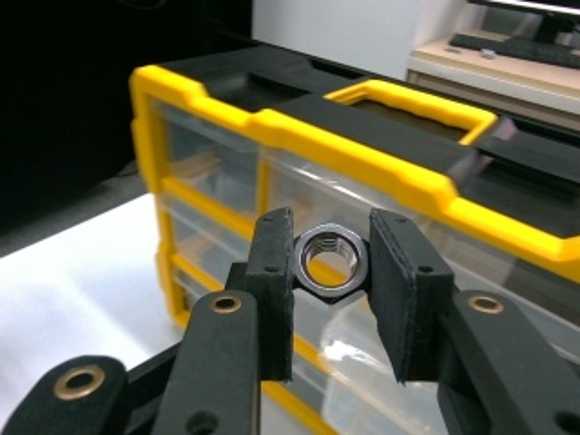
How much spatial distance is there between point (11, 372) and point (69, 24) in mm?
1179

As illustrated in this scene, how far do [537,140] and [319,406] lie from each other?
299mm

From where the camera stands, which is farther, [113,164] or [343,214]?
[113,164]

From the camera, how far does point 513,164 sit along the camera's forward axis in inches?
8.95

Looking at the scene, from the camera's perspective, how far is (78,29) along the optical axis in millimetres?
1258

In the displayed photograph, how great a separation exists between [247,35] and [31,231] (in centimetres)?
112.2

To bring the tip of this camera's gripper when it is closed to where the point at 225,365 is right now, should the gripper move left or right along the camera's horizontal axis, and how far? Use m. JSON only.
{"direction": "left", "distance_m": 0.020}

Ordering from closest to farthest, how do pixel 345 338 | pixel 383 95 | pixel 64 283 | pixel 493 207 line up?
pixel 345 338
pixel 493 207
pixel 383 95
pixel 64 283

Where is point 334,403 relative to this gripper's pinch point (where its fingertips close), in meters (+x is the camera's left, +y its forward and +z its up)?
(-0.010, 0.074, -0.082)

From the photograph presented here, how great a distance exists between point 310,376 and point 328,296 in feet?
0.90

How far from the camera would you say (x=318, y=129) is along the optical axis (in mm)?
241

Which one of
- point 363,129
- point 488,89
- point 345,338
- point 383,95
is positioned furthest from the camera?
point 488,89

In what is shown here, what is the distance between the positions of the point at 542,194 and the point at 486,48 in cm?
139.1

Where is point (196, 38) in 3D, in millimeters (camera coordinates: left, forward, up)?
(361, 1525, 692)

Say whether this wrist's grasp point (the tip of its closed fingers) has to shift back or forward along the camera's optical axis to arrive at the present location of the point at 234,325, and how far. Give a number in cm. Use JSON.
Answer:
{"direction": "back", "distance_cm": 4.8}

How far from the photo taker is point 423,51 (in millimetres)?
1297

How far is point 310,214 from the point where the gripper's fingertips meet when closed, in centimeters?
16.0

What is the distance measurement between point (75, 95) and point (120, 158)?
31.5cm

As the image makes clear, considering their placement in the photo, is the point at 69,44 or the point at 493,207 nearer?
the point at 493,207

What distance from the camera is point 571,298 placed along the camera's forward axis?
18.1 centimetres

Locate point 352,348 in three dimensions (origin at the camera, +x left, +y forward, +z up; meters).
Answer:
(-0.023, 0.142, -0.048)

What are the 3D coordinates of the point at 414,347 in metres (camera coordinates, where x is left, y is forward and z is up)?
(-0.024, 0.077, -0.025)

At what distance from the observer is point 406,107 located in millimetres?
317

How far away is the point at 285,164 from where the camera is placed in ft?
0.83

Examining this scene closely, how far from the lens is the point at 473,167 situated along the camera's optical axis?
0.740 ft

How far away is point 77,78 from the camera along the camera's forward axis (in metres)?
1.32

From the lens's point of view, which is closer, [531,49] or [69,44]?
[69,44]
